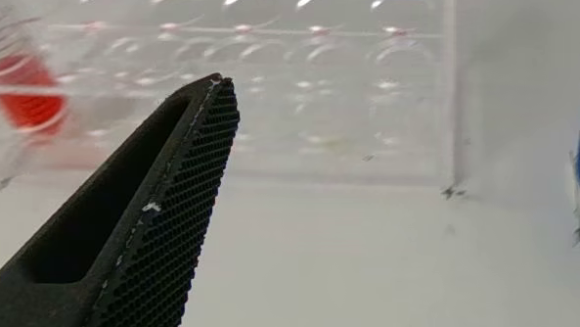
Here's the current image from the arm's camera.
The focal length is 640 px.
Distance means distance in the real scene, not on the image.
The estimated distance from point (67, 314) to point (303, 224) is 244mm.
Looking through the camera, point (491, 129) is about 338mm away.
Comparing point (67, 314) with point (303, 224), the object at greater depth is point (303, 224).
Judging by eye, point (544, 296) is 278mm from the camera.
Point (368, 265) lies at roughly 303mm from the camera.
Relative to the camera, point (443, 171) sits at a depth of 324mm.
